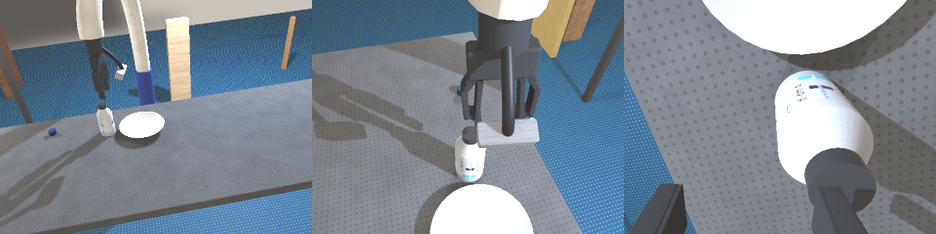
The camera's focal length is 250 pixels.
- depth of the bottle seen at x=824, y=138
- 12.6 cm
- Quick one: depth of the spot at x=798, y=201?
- 27.1 cm
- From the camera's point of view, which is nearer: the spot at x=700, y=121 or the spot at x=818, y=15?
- the spot at x=818, y=15
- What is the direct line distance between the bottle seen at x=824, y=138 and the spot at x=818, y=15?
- 10.7 cm
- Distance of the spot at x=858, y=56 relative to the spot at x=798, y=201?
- 15.9 cm
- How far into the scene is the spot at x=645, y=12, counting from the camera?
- 18.9 cm
